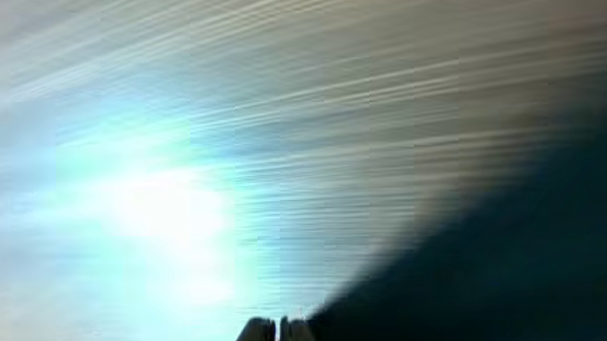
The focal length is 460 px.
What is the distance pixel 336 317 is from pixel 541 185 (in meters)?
0.088

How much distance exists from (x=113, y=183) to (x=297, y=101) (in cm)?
10.9

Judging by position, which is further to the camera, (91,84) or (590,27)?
(91,84)

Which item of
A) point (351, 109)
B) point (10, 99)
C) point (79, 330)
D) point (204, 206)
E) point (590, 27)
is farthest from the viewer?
point (10, 99)

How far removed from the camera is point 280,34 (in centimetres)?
19.5

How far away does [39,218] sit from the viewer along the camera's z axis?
0.820ft

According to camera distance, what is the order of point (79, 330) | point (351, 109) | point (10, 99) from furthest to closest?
point (10, 99)
point (79, 330)
point (351, 109)

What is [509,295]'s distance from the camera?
0.155 metres

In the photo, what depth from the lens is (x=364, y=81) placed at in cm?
18.0

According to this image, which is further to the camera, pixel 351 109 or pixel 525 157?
pixel 351 109

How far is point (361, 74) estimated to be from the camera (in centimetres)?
18.0

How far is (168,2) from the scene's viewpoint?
0.727ft

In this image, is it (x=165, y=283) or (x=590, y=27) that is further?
(x=165, y=283)

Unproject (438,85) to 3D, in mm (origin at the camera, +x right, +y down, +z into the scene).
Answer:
(49, -31, 169)

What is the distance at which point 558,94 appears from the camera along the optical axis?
154mm

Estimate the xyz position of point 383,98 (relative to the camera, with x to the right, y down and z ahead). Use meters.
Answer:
(0.031, -0.028, 0.176)

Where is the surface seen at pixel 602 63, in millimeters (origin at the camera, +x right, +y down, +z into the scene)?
(95, -34, 149)

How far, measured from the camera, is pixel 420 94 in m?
0.171

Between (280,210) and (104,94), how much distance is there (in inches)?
4.75

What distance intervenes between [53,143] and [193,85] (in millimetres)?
100

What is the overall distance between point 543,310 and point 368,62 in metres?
0.106

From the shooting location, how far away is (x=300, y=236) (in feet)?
0.611

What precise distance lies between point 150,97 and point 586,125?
0.183 meters
